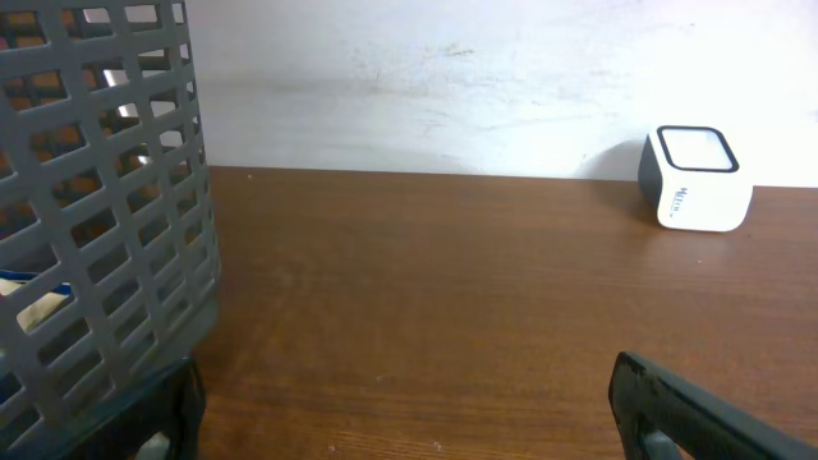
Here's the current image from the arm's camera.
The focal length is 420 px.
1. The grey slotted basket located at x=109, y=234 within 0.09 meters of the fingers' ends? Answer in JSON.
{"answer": false}
